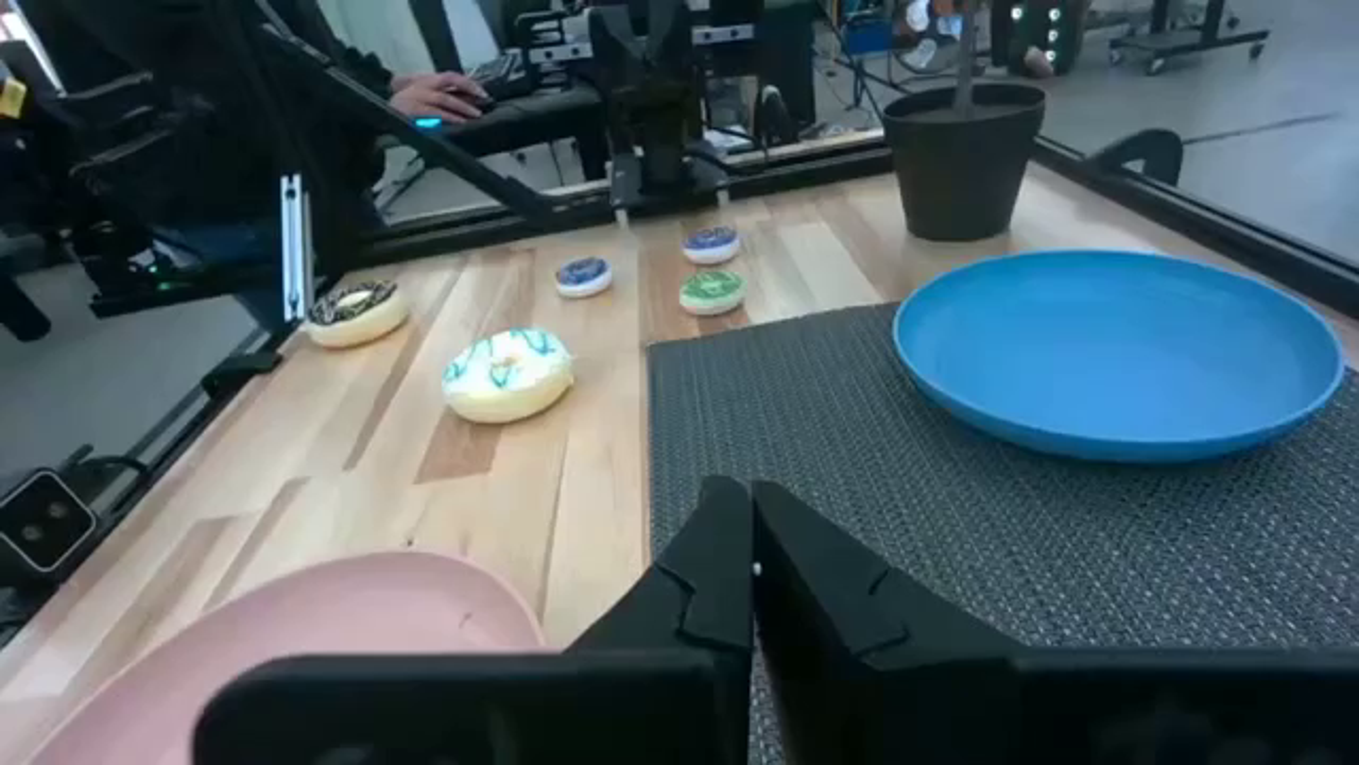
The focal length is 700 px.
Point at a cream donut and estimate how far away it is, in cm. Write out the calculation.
Pixel: (506, 379)
Edges: (447, 397), (570, 356)
Size in pixels = sqrt((570 - 447)^2 + (397 - 356)^2) = 130 px
True size: about 7.9 cm
Depth = focal length * true size / size in pixels = 700 * 7.9 / 130 = 42.5 cm
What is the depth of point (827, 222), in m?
0.651
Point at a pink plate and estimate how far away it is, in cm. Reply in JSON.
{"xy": [389, 602], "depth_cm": 30.3}
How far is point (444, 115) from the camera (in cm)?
115.6
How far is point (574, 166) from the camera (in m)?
1.222
